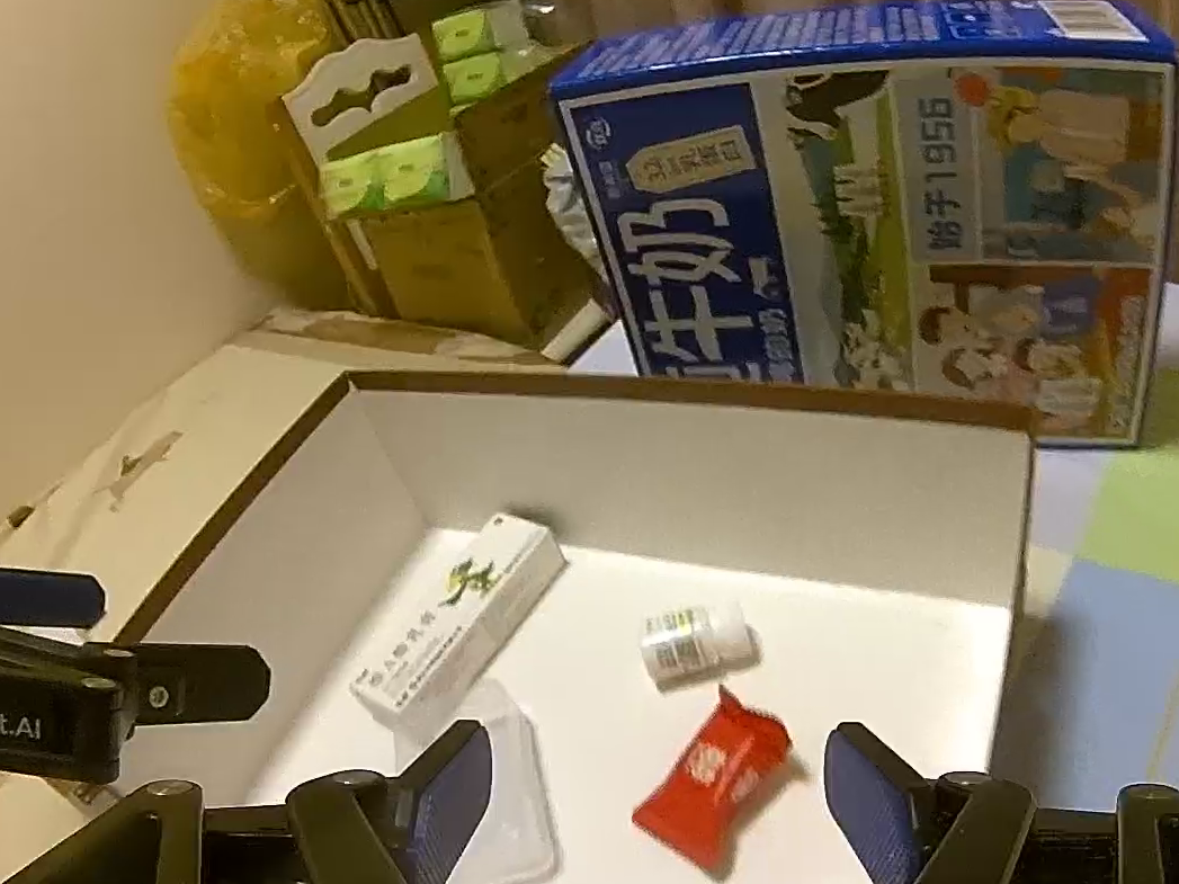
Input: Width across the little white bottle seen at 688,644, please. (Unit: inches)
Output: approx. 1.3 in
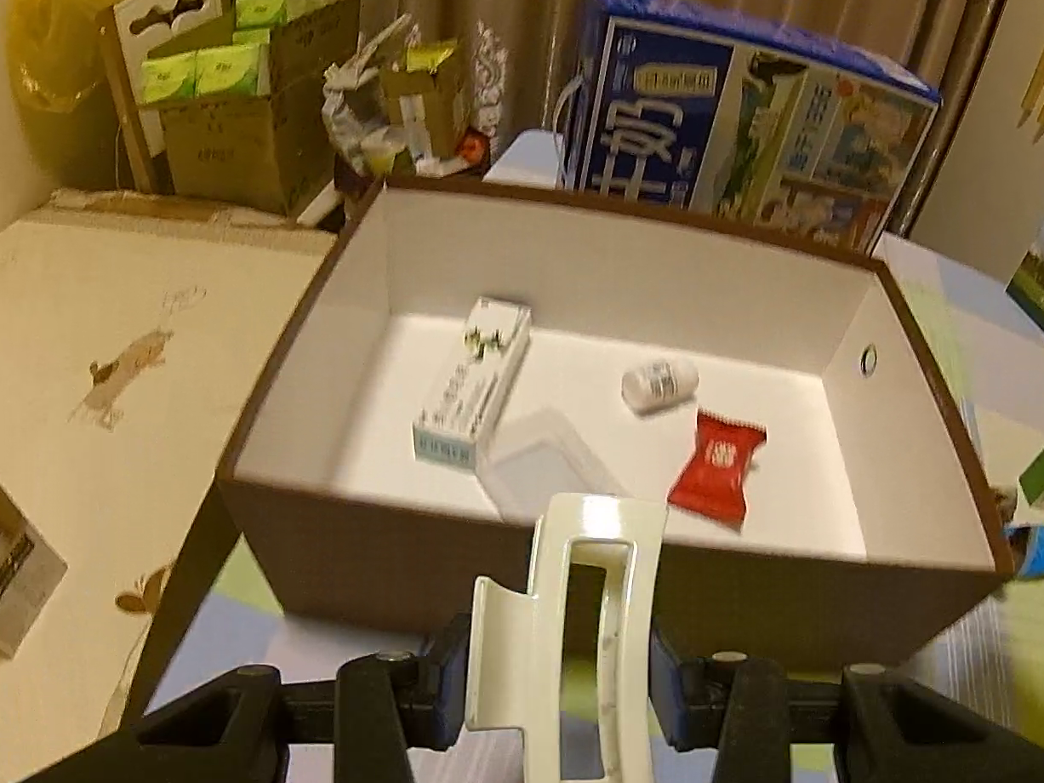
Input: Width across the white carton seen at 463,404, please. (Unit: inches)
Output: approx. 1.7 in
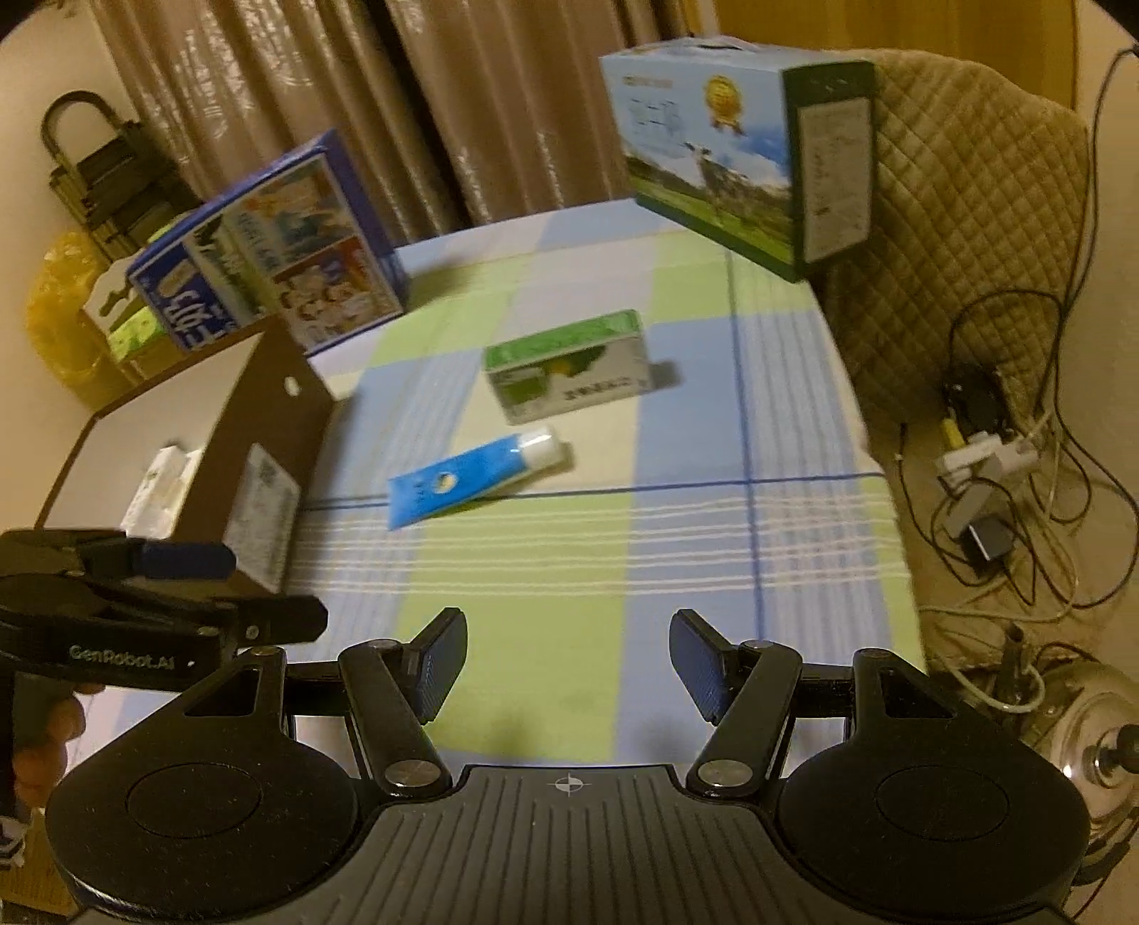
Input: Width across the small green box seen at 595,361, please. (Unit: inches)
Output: approx. 2.4 in
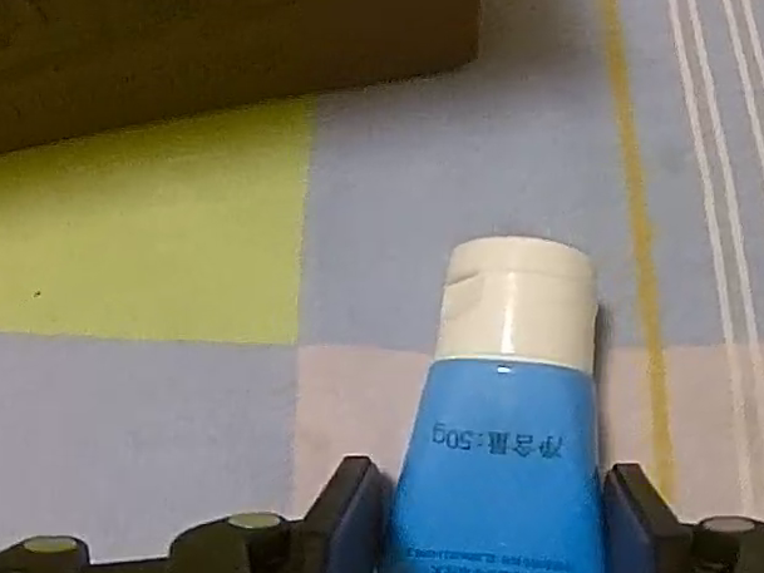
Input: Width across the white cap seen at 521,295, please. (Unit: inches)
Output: approx. 1.1 in
